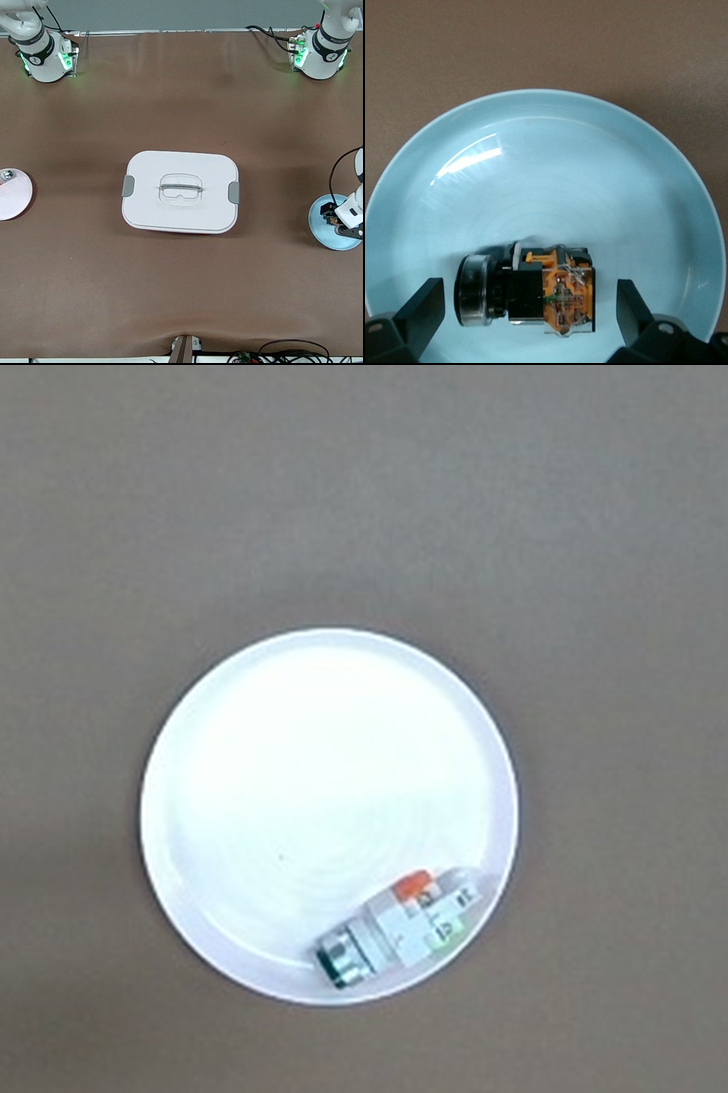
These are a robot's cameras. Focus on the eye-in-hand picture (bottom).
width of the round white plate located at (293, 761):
0.186 meters
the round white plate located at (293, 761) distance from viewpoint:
0.608 meters
